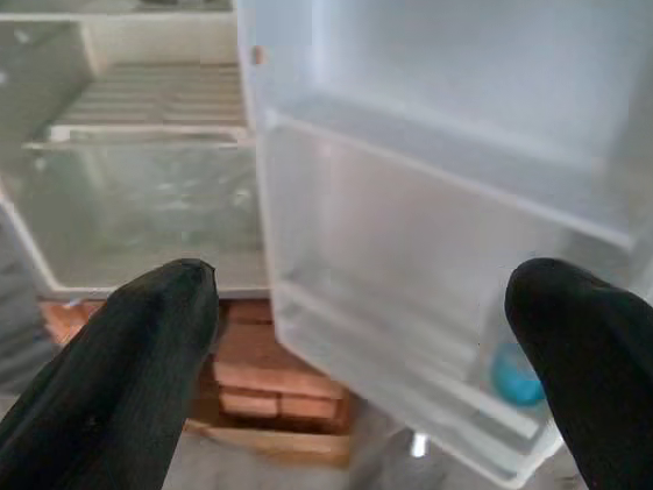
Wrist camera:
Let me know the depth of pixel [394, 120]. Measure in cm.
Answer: 44.0
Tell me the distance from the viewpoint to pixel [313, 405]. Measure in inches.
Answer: 32.0
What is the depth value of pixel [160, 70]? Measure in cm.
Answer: 84.9
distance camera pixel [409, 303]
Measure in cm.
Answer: 58.5
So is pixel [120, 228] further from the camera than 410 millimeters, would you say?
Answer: yes
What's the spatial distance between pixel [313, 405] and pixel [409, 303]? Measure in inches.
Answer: 13.0
